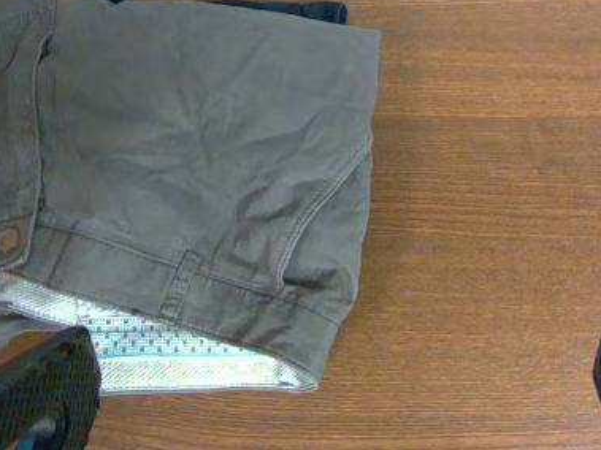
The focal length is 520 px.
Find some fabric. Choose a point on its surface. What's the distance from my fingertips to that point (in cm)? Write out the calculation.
Where the fingertips would meet: at (345, 353), depth ≈ 9.5 cm
Fabric: at (164, 187), depth ≈ 34.5 cm
Forward = object depth − fingertip depth = 34.5 − 9.5 = 25.0 cm
Right of the fingertips ≈ -12.4 cm
Down from the fingertips ≈ -2.3 cm
Total distance = √(forward² + right² + down²) = √(25.0² + (-12.4)² + (-2.3)²) = 28.0 cm
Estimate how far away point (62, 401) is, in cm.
8.4
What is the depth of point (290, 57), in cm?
36.9
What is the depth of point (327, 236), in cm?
32.8
